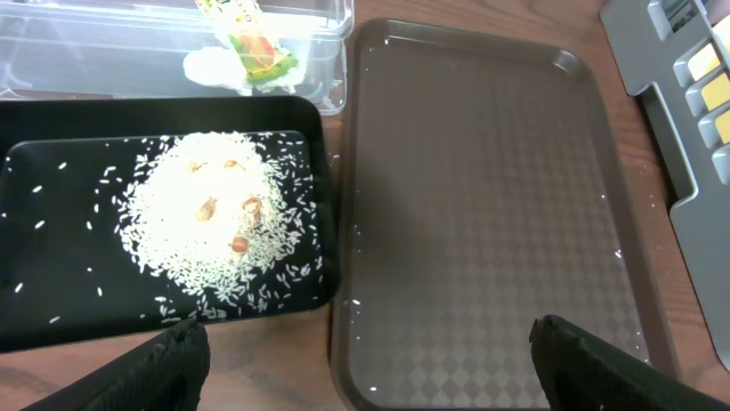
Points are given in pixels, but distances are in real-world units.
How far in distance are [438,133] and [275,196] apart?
18.0cm

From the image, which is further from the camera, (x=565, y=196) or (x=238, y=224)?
(x=565, y=196)

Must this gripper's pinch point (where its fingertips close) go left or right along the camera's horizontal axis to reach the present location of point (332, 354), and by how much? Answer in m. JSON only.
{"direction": "left", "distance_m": 0.026}

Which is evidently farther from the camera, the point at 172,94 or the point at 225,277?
the point at 172,94

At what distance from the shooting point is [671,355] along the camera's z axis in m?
0.320

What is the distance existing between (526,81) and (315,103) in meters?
0.255

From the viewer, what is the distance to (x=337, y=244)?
28.9 centimetres

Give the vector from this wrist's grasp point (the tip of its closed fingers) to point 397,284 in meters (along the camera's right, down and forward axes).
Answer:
(0.026, 0.033, 0.221)

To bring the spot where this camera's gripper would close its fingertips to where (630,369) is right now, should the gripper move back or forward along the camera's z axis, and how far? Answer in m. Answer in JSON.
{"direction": "back", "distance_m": 0.030}

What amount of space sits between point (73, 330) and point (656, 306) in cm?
48.4

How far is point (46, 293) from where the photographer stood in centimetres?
26.8

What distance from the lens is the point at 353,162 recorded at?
0.355m

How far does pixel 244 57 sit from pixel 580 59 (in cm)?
39.3

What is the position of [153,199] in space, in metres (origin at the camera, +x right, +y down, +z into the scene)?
(-0.179, -0.006, 0.307)

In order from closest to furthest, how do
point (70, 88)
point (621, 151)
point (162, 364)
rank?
1. point (162, 364)
2. point (70, 88)
3. point (621, 151)

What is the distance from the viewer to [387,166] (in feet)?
1.184

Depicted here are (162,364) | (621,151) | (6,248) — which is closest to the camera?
(162,364)

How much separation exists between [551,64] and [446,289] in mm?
328

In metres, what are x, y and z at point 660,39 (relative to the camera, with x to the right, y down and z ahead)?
(0.343, -0.195, 0.429)

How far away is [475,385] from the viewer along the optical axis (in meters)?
0.295

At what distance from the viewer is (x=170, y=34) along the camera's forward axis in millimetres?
311

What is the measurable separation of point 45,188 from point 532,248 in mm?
426

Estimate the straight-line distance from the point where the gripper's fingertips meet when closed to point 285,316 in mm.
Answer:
214

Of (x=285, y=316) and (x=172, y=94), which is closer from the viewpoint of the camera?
(x=285, y=316)

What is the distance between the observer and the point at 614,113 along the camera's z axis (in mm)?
446

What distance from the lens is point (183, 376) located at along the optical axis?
8.3 centimetres

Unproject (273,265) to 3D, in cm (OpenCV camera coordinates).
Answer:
(-7.8, 4.8, 30.4)
